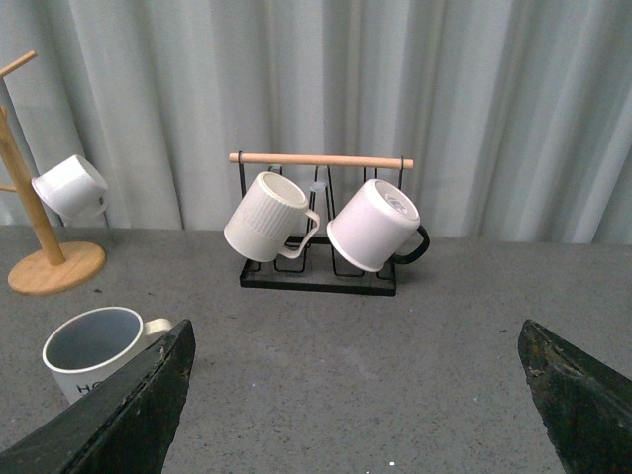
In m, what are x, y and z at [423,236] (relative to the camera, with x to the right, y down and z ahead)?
(0.140, -0.001, 0.514)

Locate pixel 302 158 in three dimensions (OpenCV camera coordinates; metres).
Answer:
(-0.018, -0.106, 0.539)

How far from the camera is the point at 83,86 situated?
2.028 feet

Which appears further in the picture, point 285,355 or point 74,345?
point 285,355

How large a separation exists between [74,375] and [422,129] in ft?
1.898

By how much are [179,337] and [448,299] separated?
1.686ft

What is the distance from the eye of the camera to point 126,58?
56.7cm

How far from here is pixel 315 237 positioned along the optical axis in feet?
2.166

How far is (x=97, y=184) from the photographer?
1.854 ft

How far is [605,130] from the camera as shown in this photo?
1.988 feet

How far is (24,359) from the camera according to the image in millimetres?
459

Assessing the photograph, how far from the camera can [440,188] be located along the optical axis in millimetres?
689

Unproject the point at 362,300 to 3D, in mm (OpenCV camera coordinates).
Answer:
(64, 89, 550)

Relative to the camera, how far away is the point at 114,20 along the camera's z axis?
54.1cm

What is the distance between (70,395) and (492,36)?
65.4 centimetres

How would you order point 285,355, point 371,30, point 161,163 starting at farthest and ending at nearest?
point 161,163 → point 371,30 → point 285,355

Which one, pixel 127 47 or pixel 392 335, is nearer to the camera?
pixel 392 335

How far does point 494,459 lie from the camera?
352 millimetres

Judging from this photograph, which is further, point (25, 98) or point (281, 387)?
point (25, 98)

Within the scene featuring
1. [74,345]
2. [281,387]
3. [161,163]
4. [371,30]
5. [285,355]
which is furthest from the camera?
[161,163]

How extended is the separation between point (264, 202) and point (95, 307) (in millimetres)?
283

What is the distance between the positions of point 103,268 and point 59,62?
0.326 m

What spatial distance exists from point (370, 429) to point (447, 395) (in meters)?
0.094
